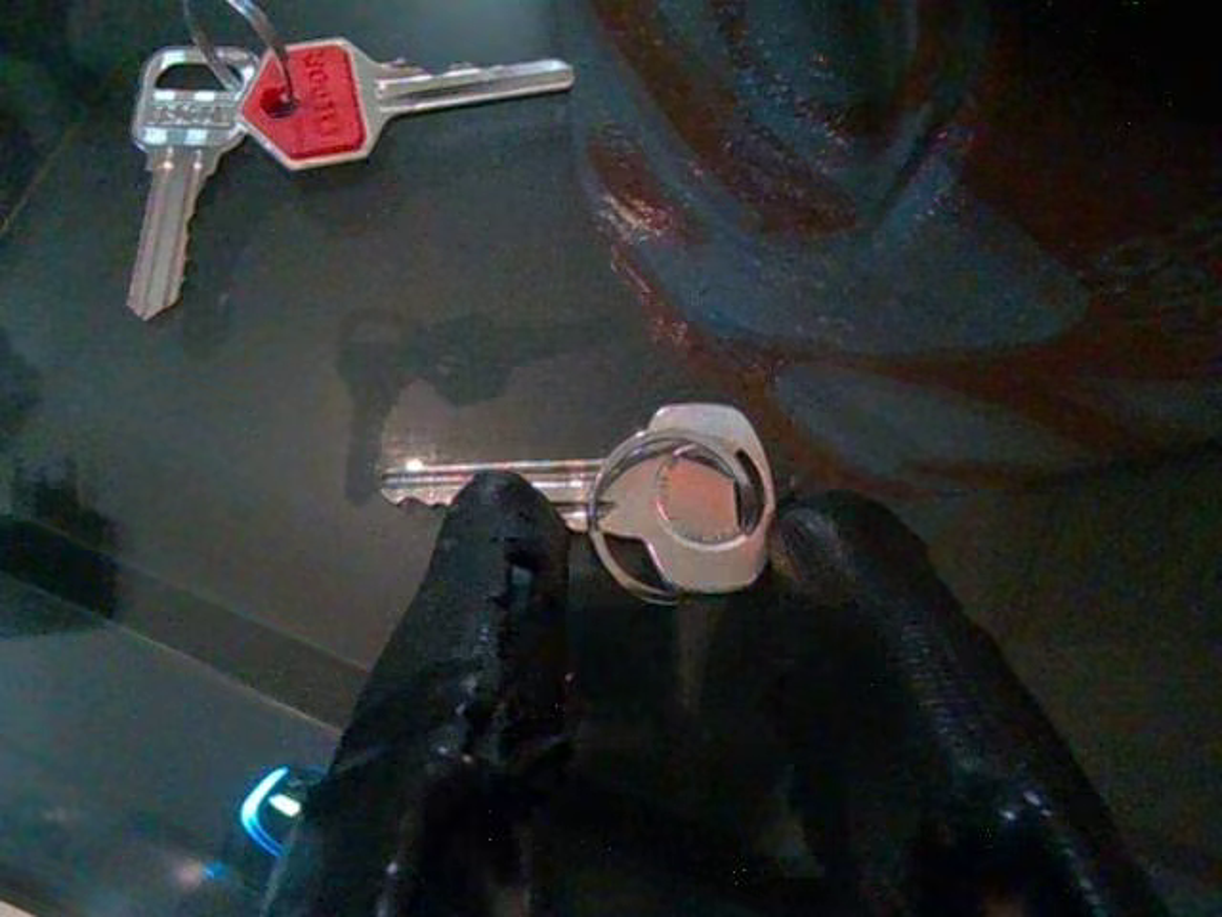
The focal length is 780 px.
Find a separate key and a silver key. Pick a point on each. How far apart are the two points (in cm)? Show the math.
Separate key: at (350, 94), depth ≈ 12.7 cm
Silver key: at (184, 128), depth ≈ 13.0 cm
Gap across the image ≈ 2.9 cm
Depth gap = 13.0 - 12.7 = 0.3 cm
Straight-line distance = √(gap across the image² + depth gap²) = √(2.9² + 0.3²) = 2.9 cm
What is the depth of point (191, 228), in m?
0.130
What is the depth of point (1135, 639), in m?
0.103
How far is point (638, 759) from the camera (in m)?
0.106
